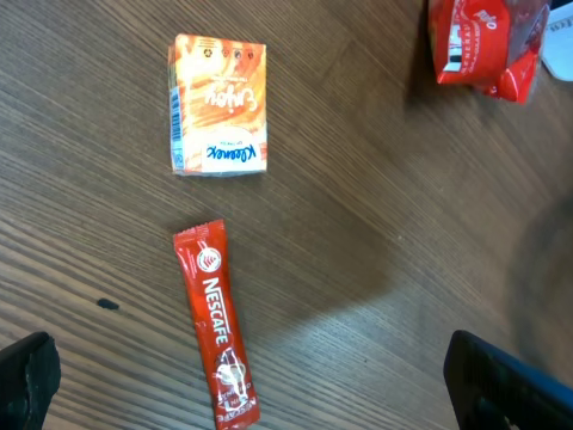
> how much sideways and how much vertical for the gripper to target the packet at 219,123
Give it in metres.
0.018 meters left, then 0.024 meters up.
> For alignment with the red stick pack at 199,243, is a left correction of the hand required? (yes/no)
Yes.
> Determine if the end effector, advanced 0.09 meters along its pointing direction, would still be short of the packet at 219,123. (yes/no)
Yes.
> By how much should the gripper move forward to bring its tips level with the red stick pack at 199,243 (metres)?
0.136 meters.
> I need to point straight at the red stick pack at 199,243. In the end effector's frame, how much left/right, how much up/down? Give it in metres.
0.032 meters left, then 0.048 meters down.
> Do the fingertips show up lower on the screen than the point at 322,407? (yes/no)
No.
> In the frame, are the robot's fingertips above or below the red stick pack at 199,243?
Below.
